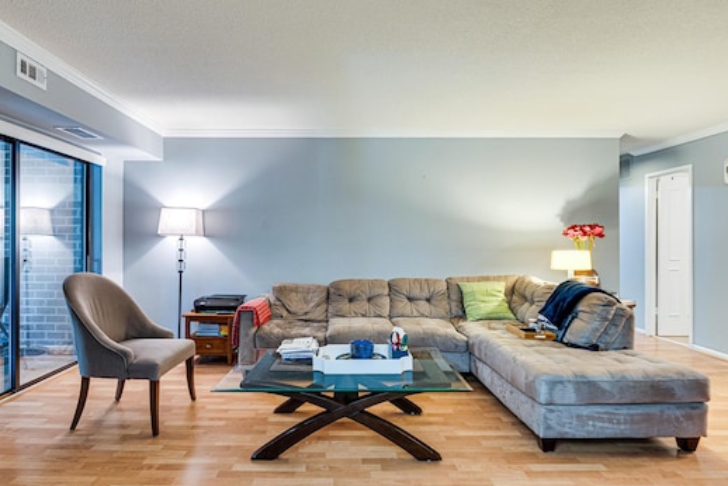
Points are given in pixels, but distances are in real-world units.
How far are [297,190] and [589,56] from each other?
2.99 meters

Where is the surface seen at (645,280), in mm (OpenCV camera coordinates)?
(3571, 475, 6184)

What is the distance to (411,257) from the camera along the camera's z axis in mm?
5154

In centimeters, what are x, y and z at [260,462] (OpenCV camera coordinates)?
(-56, 120, 251)

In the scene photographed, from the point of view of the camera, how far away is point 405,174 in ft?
16.9

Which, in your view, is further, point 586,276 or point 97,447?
point 586,276

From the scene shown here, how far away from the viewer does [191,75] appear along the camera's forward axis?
3364mm

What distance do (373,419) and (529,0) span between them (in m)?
2.35

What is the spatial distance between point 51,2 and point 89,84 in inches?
50.4

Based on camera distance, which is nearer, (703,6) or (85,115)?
(703,6)

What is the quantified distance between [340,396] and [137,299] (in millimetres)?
3280

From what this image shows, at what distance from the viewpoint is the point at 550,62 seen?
3223mm

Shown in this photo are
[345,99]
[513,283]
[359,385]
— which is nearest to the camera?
[359,385]

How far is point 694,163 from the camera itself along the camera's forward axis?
542 centimetres

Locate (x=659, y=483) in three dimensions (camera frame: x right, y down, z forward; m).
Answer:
(1.47, 1.20, 2.43)

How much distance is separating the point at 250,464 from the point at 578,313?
249 centimetres

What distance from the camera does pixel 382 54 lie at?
9.90ft

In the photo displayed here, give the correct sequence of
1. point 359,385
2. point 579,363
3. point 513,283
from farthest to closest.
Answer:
point 513,283 > point 579,363 > point 359,385

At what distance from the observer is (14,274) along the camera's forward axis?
3.46m

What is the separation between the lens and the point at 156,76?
133 inches

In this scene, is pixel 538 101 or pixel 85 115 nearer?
pixel 85 115

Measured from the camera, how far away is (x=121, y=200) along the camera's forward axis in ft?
16.3

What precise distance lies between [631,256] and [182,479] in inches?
242
